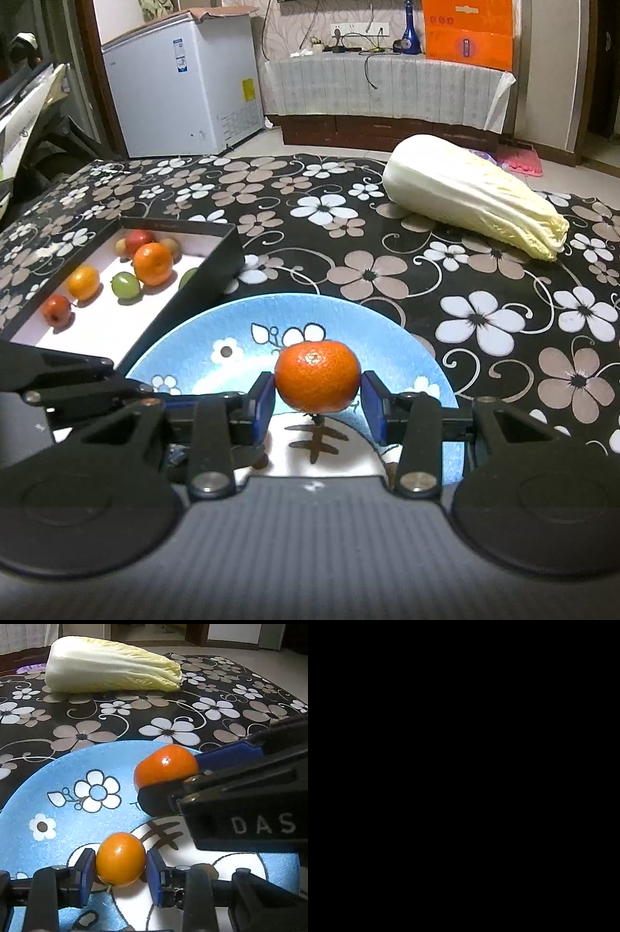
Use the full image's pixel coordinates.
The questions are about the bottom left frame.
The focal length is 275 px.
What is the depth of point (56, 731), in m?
0.309
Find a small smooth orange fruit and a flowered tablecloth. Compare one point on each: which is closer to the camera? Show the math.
Small smooth orange fruit: at (120, 863), depth ≈ 14.6 cm
Flowered tablecloth: at (85, 722), depth ≈ 32.5 cm
Compare the depths: 14.6 < 32.5
Closer to the camera: small smooth orange fruit
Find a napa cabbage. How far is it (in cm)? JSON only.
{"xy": [111, 666], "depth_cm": 34.5}
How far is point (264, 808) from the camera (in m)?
0.064
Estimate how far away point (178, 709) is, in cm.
35.7
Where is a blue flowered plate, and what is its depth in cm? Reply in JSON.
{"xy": [19, 818], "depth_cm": 18.2}
